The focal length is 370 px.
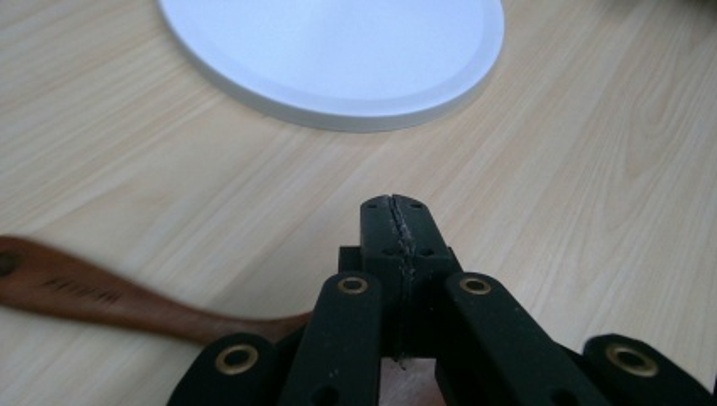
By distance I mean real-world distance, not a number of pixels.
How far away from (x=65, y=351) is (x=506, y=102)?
9.42 inches

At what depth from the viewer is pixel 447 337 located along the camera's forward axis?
73 mm

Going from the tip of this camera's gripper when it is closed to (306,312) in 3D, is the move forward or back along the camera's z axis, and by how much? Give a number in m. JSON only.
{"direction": "forward", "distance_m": 0.034}

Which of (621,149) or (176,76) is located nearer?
(176,76)

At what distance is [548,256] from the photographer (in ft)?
0.586

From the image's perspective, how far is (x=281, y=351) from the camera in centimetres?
6.1

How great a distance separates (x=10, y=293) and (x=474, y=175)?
0.195 meters

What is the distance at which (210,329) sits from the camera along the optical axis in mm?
131

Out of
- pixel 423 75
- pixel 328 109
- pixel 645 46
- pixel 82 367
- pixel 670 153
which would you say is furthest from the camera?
pixel 645 46

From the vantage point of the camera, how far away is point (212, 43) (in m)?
0.184

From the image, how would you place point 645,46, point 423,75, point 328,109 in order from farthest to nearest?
point 645,46 → point 423,75 → point 328,109

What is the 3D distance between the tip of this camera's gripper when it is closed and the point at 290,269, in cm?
5.9

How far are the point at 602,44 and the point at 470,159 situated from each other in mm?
160

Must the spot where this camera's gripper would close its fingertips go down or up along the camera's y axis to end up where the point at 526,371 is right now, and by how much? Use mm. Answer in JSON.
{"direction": "down", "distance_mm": 16}

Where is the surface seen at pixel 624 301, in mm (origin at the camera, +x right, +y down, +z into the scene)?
(129, 48, 176)

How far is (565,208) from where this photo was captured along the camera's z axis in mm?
192

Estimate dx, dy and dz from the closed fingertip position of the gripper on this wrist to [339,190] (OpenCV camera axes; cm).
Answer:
(-1.9, -1.4, 6.0)

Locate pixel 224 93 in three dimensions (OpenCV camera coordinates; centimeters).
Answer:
(-6.8, -5.5, 18.5)

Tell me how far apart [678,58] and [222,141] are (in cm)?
32.5

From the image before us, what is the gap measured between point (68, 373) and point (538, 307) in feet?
0.613

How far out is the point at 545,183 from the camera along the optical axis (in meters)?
0.197

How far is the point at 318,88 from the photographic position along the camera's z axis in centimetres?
18.5

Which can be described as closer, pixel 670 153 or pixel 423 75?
pixel 423 75

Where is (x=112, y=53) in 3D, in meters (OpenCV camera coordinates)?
(-0.124, -0.076, 0.184)

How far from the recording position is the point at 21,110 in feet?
0.533

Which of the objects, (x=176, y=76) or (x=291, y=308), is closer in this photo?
(x=291, y=308)

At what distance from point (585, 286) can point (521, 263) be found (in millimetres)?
34
